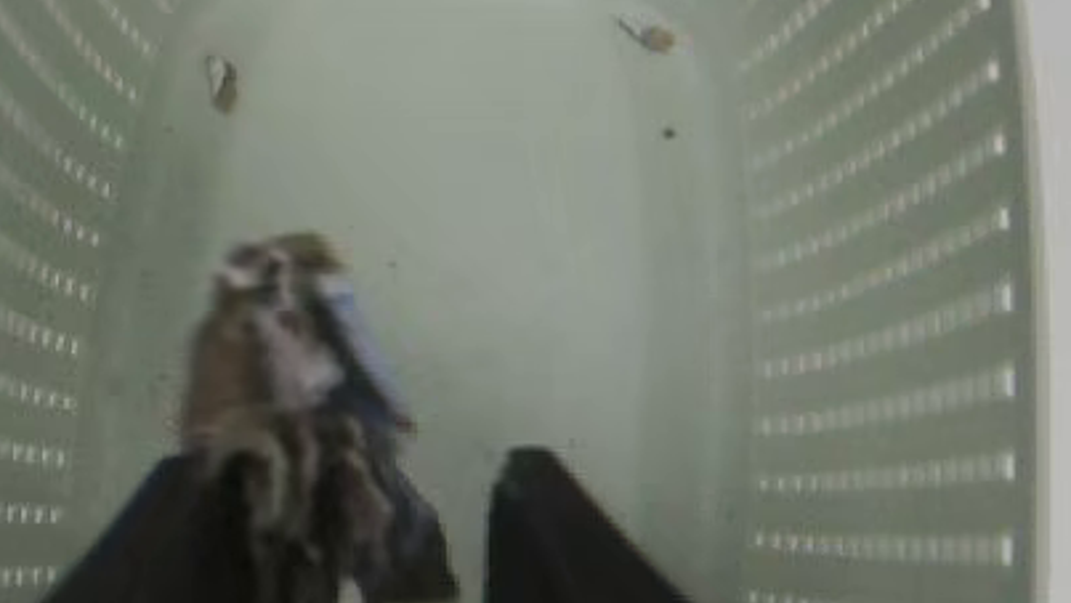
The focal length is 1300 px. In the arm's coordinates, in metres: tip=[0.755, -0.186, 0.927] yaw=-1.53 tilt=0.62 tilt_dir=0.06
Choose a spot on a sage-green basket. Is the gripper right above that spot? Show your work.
Sage-green basket: pixel (886, 163)
Spot straight below the gripper: (343, 480)
Offset right in the image ~ 0.090 m
Offset up in the image ~ 0.051 m
Image right, in the arm's axes = (cos(yaw), sin(yaw)) = (cos(-1.53), sin(-1.53)) = (0.041, -0.999)
Image up, in the arm's axes = (-sin(yaw), cos(yaw)) = (0.999, 0.041)
Move = offset right * image right + offset up * image up = 0.090 * (0.041, -0.999) + 0.051 * (0.999, 0.041) = (0.055, -0.088) m
Goal = tip + move = (0.755, -0.186) + (0.055, -0.088) = (0.810, -0.274) m
Length of the move = sqrt(0.055**2 + (-0.088)**2) = 0.104 m
Lined up (within 0.02 m)? 0.104 >= 0.02, so no
